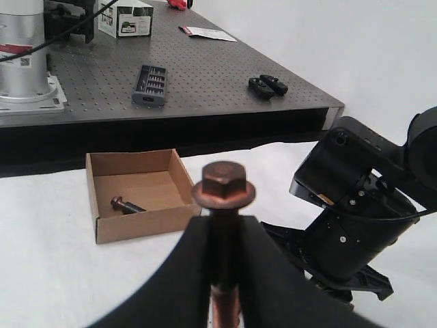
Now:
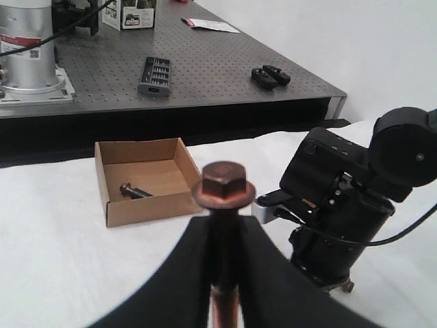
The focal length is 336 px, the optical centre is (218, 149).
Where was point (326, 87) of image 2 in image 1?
[323, 97]
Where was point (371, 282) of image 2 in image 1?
[371, 303]
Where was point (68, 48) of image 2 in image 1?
[62, 55]
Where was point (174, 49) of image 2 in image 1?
[170, 57]
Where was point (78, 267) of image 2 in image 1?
[65, 287]
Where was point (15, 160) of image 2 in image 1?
[2, 171]
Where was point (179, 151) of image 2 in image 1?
[174, 162]
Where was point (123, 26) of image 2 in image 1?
[119, 34]
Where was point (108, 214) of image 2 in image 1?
[97, 230]
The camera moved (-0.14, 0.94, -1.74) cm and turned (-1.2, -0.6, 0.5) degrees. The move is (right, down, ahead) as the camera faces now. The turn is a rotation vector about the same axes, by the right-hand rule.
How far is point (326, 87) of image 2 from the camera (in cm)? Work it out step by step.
Same point in image 1: (323, 97)
Lens distortion: small
Corrected for the turn = (323, 97) rotated by (1.2, 0.6, -0.5) degrees = (327, 89)
Shift in y = 89 - 87 = 2 px, too small to triangulate
Depth ≈ 101.4 cm
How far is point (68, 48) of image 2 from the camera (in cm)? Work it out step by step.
Same point in image 1: (62, 55)
Lens distortion: small
Corrected for the turn = (62, 55) rotated by (1.2, 0.6, -0.5) degrees = (64, 49)
Shift in x = 64 - 68 = -4 px, too small to triangulate
Depth ≈ 85.9 cm
